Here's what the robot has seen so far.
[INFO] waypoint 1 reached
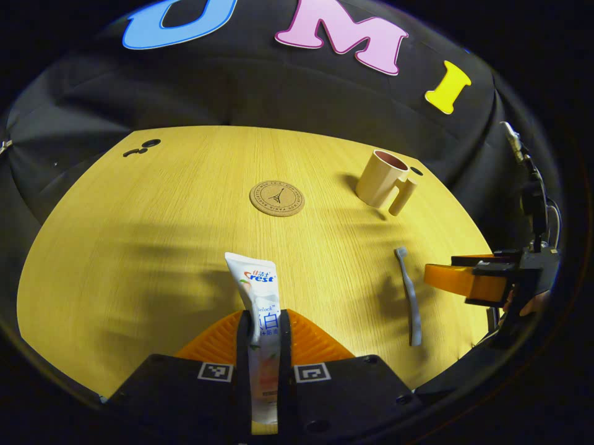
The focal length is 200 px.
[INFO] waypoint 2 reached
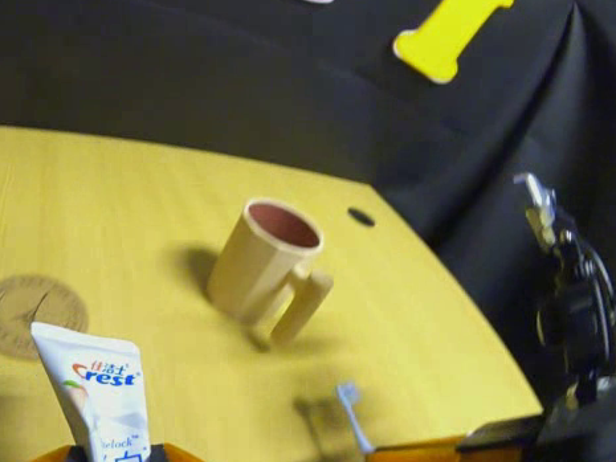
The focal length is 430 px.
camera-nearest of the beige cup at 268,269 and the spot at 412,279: beige cup at 268,269
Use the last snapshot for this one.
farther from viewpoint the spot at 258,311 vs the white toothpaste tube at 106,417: spot at 258,311
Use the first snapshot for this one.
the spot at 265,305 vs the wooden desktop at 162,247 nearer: spot at 265,305
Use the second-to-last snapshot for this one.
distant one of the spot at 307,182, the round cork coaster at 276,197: spot at 307,182
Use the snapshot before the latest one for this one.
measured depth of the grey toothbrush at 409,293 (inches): 9.8
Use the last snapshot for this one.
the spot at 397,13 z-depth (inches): 22.6
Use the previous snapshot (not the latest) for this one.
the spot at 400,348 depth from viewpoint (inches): 7.4
